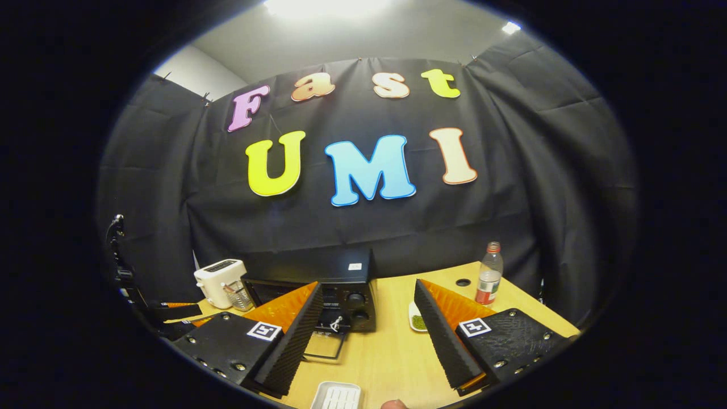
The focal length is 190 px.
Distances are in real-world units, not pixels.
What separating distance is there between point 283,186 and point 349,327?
2.180 feet

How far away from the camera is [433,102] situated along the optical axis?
28.09 inches

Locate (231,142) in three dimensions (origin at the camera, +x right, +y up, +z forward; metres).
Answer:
(-0.759, 0.417, 0.753)

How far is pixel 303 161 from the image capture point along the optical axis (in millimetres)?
738

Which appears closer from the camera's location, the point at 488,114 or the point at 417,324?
the point at 417,324

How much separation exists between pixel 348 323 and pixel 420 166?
0.671 metres

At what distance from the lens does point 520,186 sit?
64.5cm

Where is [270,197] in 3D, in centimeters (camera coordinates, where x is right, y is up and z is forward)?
(-43.8, 5.4, 74.5)

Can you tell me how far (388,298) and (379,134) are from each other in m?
0.719

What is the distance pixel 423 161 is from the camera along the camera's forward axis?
2.326 feet

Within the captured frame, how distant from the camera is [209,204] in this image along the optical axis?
28.43 inches

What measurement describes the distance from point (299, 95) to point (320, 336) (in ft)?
3.753

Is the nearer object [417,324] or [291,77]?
[417,324]

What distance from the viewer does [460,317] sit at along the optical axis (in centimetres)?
7.7

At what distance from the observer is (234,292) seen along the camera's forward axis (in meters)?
0.429

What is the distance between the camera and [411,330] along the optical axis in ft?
1.134

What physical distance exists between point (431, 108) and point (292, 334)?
3.133ft

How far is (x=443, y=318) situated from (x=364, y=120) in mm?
824

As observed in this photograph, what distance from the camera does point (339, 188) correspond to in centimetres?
72.6

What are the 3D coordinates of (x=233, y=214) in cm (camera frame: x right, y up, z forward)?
(-65.9, -3.7, 73.1)
